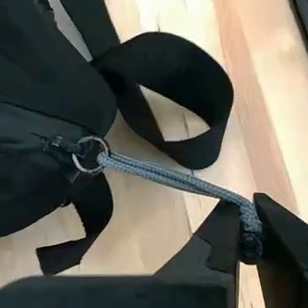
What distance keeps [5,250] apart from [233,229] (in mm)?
225

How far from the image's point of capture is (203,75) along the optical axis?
0.252 m

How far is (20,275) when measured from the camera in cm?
24.9

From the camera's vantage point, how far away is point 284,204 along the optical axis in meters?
0.244

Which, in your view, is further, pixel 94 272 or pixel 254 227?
pixel 94 272

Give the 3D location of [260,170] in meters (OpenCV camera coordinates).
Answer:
(0.088, 0.014, 0.250)

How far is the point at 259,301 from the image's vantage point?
0.742ft

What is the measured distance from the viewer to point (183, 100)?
268 millimetres

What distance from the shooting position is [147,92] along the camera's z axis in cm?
27.7

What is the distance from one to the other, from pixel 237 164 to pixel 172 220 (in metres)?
0.068

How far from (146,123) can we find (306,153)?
0.453 feet

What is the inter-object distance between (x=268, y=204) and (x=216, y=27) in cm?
23.8

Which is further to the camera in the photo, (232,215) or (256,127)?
(256,127)

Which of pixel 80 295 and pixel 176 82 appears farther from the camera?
pixel 176 82

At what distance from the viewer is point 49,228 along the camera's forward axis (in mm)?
254

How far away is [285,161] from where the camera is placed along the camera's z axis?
0.250 metres

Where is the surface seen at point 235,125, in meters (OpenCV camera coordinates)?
(0.070, -0.024, 0.262)
